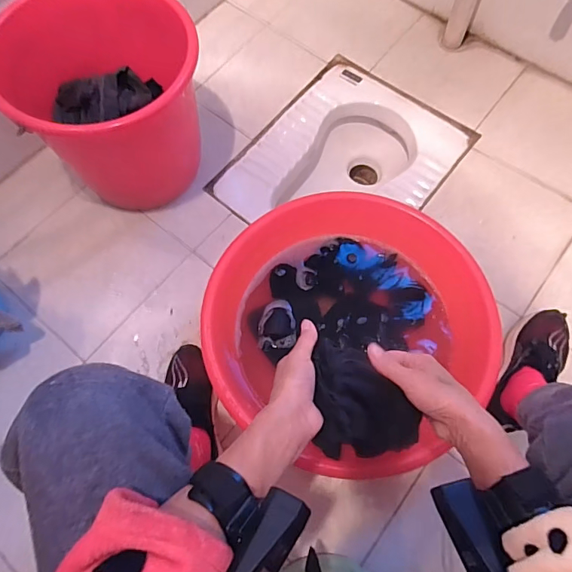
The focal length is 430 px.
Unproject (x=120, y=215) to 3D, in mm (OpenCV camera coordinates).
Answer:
(-376, -161, 972)

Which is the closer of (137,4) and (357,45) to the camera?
(137,4)

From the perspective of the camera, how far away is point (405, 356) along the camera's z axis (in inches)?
18.71

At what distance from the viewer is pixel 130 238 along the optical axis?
37.59 inches

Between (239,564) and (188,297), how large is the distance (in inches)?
25.40

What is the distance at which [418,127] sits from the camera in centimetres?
106.4

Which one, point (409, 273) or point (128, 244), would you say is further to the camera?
point (128, 244)

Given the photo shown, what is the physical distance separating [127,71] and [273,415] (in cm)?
83.4

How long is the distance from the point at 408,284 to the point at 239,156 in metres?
0.509

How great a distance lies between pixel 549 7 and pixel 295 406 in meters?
1.135

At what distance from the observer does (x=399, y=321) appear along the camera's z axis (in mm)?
803

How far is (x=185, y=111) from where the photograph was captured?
82.4 centimetres

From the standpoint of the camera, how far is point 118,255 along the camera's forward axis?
941 mm

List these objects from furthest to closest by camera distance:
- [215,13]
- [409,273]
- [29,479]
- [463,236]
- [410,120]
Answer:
[215,13] → [410,120] → [463,236] → [409,273] → [29,479]

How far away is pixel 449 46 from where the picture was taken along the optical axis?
115.0cm

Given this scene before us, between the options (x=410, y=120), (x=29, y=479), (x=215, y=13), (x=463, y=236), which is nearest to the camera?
(x=29, y=479)

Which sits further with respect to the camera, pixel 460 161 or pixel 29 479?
pixel 460 161

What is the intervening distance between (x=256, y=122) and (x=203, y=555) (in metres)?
0.977

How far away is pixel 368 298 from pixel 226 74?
0.702 metres

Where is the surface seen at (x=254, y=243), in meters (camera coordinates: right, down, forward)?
(-0.057, -0.077, 0.781)

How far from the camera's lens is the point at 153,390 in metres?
0.379

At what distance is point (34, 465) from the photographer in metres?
0.319

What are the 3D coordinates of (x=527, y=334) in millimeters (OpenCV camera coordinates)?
(436, 88, 784)
